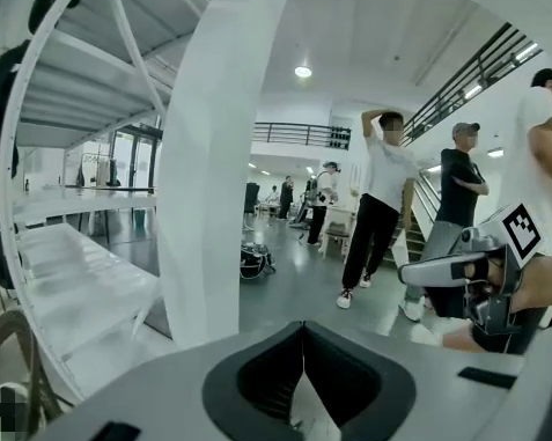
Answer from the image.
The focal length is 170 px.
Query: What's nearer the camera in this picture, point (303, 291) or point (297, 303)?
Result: Point (297, 303)
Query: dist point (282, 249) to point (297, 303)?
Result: 1.32 meters
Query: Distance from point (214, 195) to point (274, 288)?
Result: 1.12 meters
